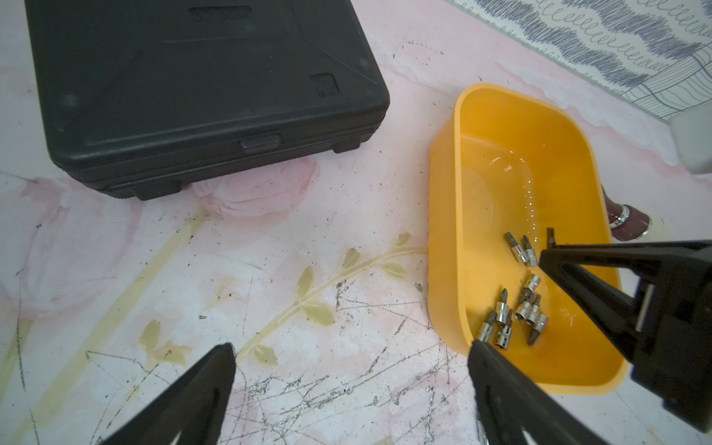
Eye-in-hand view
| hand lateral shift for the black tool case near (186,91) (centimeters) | 10.9 to the left |
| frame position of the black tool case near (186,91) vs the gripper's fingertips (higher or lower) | higher |
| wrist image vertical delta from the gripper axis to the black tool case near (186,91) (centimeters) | 8.2 up |
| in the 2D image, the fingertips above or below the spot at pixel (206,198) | below |
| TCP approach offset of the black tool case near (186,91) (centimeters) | 12.0 |
